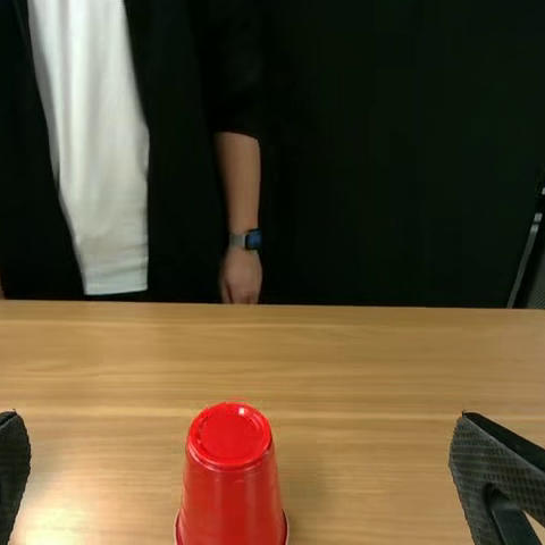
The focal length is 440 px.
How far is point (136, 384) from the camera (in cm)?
53.5
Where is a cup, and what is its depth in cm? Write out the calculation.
Position in the image: (229, 500)
Endpoints: (184, 474), (276, 474)
Size in the image = 276 − 184 = 92 px
Physical size ≈ 6.8 cm
Depth = focal length × physical size / size in the image = 440 × 6.8 / 92 = 32.5 cm
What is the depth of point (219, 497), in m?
0.309
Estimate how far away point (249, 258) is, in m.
0.720
